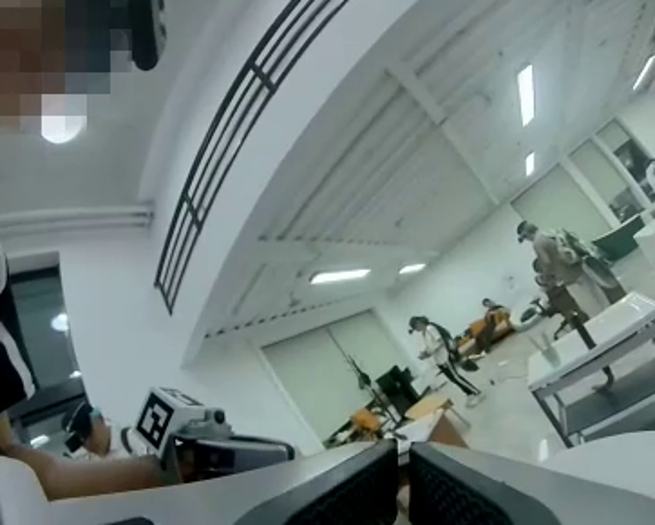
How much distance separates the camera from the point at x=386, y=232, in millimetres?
4166 mm.
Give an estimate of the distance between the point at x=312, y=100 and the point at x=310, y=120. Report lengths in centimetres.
12.7 cm.
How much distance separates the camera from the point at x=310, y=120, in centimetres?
161.7 cm.
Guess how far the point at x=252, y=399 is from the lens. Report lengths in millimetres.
3516 mm.
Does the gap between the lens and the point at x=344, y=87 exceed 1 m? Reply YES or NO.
YES.
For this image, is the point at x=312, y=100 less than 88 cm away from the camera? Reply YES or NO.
NO.
